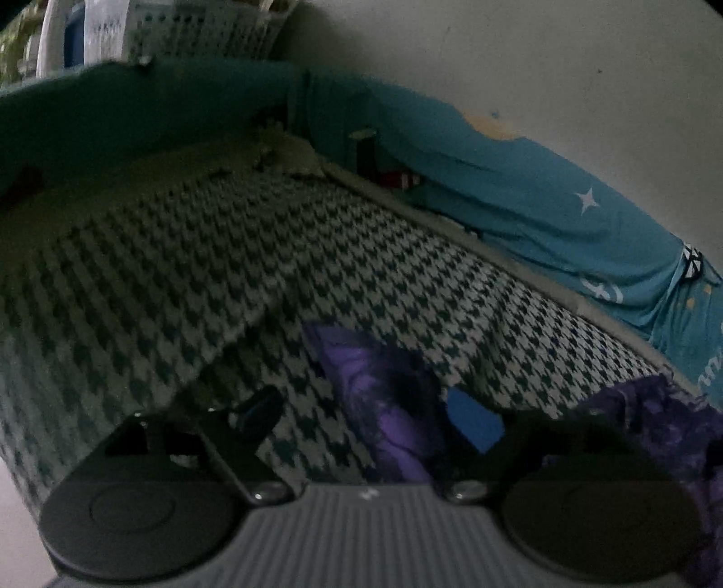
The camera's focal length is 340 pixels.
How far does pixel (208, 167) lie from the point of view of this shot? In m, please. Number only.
0.376
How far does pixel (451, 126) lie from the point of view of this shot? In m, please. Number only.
0.425
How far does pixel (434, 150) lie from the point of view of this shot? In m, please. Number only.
0.439
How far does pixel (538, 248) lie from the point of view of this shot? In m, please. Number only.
0.418
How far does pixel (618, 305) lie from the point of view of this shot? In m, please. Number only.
0.383
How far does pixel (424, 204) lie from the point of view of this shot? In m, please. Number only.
0.455
